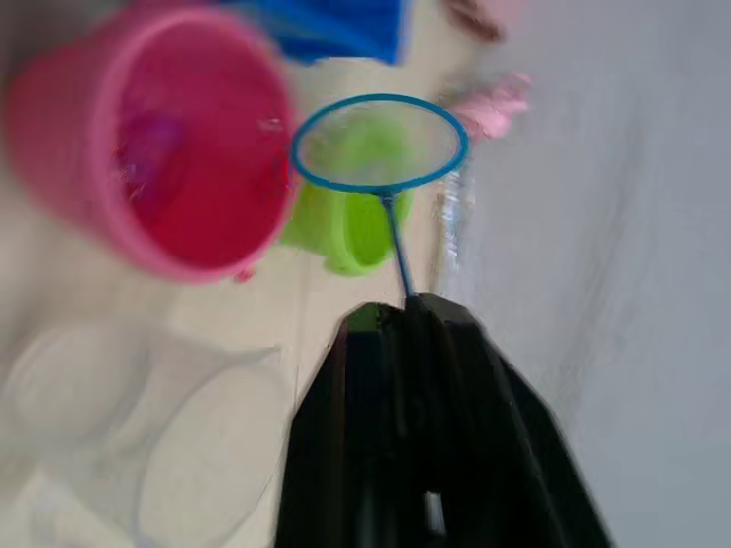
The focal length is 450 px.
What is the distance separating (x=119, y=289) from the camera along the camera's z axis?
24.5 cm

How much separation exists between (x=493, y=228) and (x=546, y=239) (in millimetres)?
70

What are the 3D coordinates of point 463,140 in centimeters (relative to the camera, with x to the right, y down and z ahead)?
(4.6, -6.0, 20.8)

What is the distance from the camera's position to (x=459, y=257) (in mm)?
633

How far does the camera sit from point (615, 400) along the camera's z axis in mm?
561

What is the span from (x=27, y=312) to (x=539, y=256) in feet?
1.830

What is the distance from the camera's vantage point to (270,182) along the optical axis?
0.726ft

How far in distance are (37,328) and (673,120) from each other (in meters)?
0.667

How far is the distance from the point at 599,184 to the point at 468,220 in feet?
0.562

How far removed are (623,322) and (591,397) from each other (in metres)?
0.105

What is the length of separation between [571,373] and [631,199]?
0.237m

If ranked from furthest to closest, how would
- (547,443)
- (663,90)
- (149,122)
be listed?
(663,90) → (149,122) → (547,443)

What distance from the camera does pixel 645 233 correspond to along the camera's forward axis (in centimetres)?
55.5

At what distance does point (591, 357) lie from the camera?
57.6 centimetres

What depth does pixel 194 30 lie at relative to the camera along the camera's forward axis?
6.43 inches

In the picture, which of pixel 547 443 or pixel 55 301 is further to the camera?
pixel 55 301

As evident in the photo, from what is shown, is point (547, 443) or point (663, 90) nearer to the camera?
point (547, 443)

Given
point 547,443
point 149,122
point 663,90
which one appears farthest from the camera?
point 663,90

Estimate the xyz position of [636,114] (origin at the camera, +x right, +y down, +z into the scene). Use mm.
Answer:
(344, -194, 557)

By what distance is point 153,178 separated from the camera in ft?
0.739

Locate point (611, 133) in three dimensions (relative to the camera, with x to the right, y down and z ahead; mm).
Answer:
(318, -174, 567)

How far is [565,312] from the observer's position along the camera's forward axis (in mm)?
590

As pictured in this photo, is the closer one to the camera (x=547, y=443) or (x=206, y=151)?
(x=547, y=443)
